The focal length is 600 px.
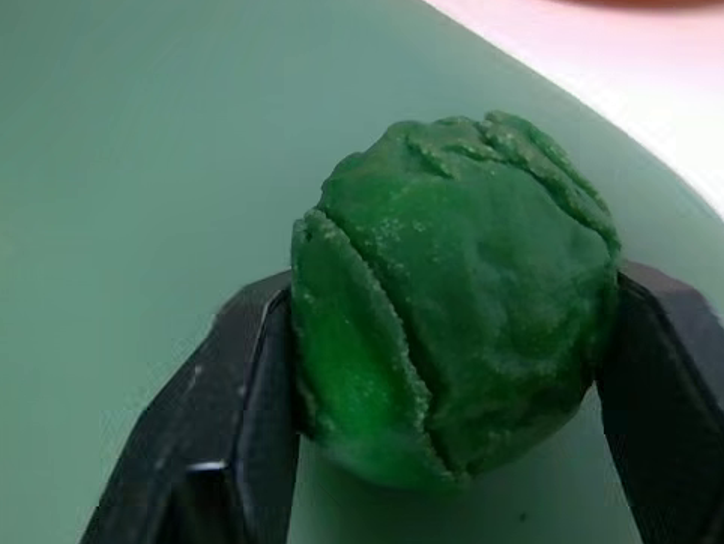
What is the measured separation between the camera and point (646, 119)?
0.157 metres

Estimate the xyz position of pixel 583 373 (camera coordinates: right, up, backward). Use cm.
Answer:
(3.0, -1.3, -7.9)

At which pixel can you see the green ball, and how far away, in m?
(454,293), 0.070 m

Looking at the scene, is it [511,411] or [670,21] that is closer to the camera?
[511,411]

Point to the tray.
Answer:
(86,137)

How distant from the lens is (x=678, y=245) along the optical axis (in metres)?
0.131

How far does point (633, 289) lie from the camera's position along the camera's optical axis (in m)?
0.079

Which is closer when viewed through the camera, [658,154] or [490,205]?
[490,205]

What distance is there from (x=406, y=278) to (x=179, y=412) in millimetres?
29

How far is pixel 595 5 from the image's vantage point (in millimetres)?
186

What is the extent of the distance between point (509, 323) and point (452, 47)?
0.404 ft

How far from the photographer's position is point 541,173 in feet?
0.264

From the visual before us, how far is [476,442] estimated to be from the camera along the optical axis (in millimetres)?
75

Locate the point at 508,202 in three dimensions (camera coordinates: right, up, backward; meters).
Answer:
(0.019, 0.009, -0.076)

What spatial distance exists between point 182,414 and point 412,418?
0.026 metres

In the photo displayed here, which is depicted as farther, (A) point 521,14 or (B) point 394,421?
(A) point 521,14

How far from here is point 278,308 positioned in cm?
7.9

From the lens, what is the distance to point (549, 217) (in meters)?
0.077

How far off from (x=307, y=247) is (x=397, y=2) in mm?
133
